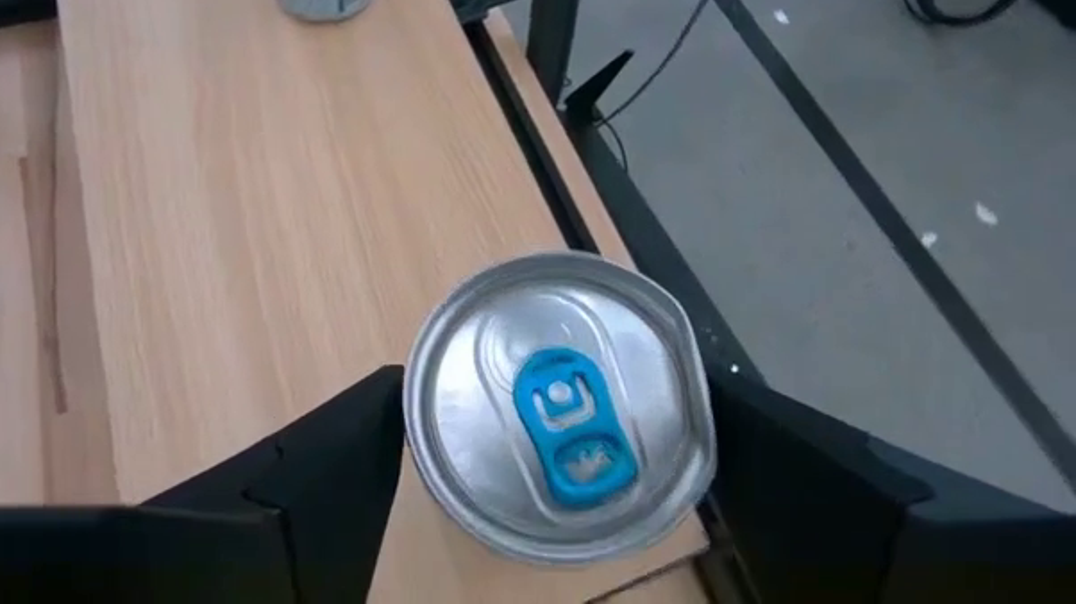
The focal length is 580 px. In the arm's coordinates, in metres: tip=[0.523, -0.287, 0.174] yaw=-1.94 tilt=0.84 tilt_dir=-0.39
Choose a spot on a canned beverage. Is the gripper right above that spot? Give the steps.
Canned beverage: pixel (556, 427)
Going straight down, the gripper lands at: (558, 385)
Offset right in the picture ≈ -0.002 m
Offset up in the picture ≈ -0.011 m
Picture right, in the arm's axes = (cos(yaw), sin(yaw)) = (cos(-1.94), sin(-1.94)) = (-0.361, -0.933)
Picture up, in the arm's axes = (-sin(yaw), cos(yaw)) = (0.933, -0.361)
Move = offset right · picture right + offset up · picture up = -0.002 · (-0.361, -0.933) + (-0.011) · (0.933, -0.361) = (-0.010, 0.006) m
New position = tip + move = (0.523, -0.287) + (-0.010, 0.006) = (0.513, -0.281) m
Length of the move = √((-0.010)² + 0.006²) = 0.012 m
Lined up (within 0.02 m)? 0.012 < 0.02, so yes
